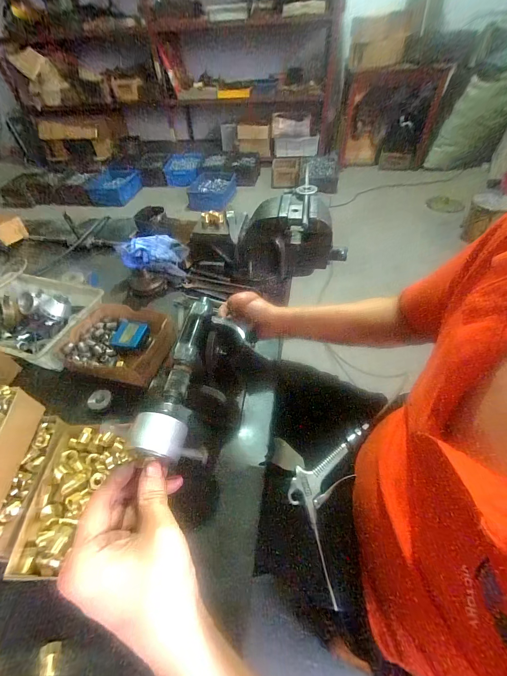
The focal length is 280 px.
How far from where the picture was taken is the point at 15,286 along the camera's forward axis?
57.6 cm

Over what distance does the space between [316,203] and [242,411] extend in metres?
0.42

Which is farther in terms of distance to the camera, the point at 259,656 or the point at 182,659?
the point at 259,656

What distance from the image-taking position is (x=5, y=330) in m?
0.56

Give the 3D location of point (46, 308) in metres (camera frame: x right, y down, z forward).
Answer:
(-0.392, -0.057, 0.531)

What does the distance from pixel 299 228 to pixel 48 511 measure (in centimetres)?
57.6

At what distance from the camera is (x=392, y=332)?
44.0cm

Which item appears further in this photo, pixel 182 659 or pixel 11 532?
pixel 11 532

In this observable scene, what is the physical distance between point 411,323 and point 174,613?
1.414 ft

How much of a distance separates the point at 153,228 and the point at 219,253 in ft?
0.68

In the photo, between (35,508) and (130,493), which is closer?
(130,493)

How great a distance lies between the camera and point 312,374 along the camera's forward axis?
1.828ft

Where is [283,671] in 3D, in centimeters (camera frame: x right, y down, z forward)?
(7.2, 80.7, 67.6)

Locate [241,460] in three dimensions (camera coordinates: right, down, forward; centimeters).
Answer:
(-1.6, 16.9, 38.5)

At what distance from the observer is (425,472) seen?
0.25 m

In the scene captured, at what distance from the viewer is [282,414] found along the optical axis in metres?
0.55

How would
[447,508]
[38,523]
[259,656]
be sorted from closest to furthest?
1. [447,508]
2. [38,523]
3. [259,656]

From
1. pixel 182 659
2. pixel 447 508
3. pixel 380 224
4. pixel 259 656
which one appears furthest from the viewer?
pixel 259 656

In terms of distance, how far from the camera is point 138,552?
0.18 metres

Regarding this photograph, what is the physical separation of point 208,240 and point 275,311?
255 millimetres

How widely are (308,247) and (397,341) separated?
0.28 meters

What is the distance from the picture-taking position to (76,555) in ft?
0.57

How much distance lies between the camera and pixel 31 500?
32.5 centimetres
